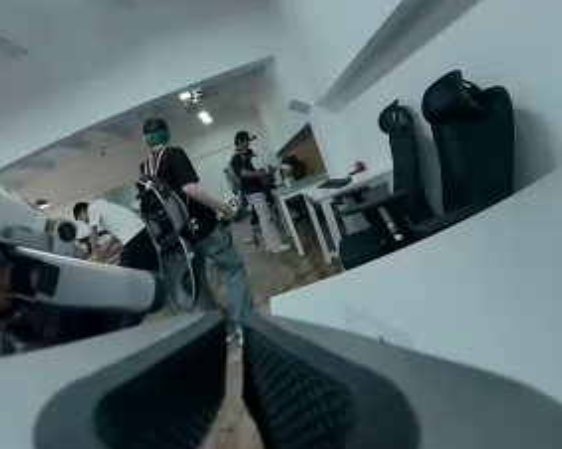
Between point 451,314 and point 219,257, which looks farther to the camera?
point 219,257

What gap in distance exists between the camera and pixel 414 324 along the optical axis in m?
0.43

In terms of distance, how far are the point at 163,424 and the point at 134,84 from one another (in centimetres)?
316.7

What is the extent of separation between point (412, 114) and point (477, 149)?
2.022 feet

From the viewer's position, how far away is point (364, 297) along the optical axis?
21.99 inches

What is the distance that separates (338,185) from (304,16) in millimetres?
1283

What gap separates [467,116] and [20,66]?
13.255 feet

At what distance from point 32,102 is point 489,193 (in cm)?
390.0

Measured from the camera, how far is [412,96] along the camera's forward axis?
143.8cm

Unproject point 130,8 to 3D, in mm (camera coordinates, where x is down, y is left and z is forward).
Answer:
(-2212, 1545, 2364)

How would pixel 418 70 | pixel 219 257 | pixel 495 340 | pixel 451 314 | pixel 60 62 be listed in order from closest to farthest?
pixel 495 340
pixel 451 314
pixel 418 70
pixel 219 257
pixel 60 62

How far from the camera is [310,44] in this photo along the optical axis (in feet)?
6.81

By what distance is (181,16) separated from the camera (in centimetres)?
245.9

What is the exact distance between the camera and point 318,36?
1848mm

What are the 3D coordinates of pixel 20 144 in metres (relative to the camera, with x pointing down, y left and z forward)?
(-0.788, 2.842, 2.493)

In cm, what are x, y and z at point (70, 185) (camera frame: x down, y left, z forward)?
(-51.6, 329.3, 401.5)

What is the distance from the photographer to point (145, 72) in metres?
2.52

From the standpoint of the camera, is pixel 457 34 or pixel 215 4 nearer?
pixel 457 34

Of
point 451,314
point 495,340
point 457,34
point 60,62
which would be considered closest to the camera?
point 495,340

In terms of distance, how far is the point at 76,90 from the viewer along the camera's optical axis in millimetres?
2465

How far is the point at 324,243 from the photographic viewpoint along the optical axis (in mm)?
2826

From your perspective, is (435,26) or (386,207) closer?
(435,26)

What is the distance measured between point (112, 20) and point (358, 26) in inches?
103.99
